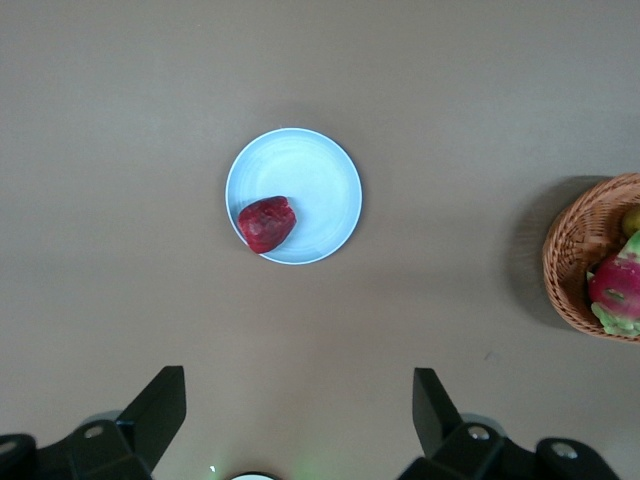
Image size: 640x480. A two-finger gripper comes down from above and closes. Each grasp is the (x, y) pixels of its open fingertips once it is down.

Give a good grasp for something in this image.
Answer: [[243, 199], [290, 243]]

